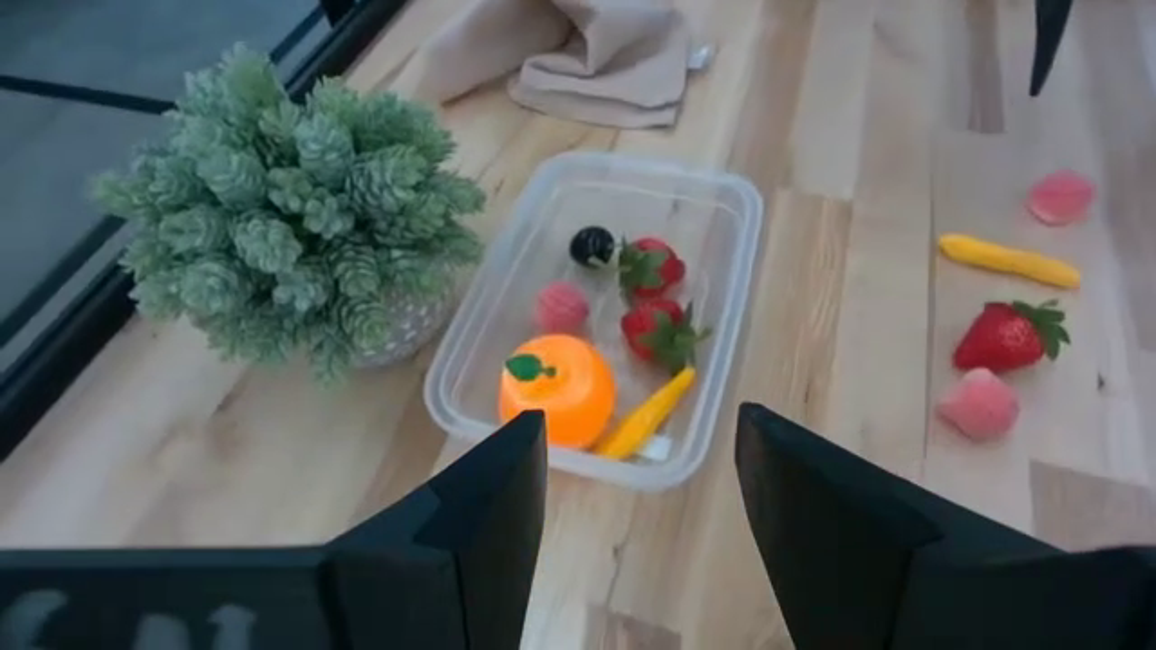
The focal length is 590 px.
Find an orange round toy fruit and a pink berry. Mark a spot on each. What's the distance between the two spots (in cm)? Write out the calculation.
Orange round toy fruit: pixel (555, 372), depth ~ 25.3 cm
Pink berry: pixel (978, 407), depth ~ 25.5 cm
Difference across the image ~ 18.6 cm
Depth difference = 25.5 - 25.3 = 0.2 cm
Straight-line distance = sqrt(difference across the image**2 + depth difference**2) = sqrt(18.6**2 + 0.2**2) = 18.6 cm
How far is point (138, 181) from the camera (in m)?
0.231
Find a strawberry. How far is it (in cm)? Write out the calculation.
Position in the image: (1017, 333)
Edge pixels: (1000, 304), (1016, 367)
Apparent span = sqrt((1016 - 1000)**2 + (367 - 304)**2) = 65 px
Real span ~ 3.0 cm
Depth = focal length * real span / apparent span = 590 * 3.0 / 65 = 27.2 cm
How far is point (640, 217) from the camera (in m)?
0.365
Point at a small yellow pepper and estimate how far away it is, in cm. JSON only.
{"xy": [636, 430], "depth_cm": 27.4}
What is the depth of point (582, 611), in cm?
24.5
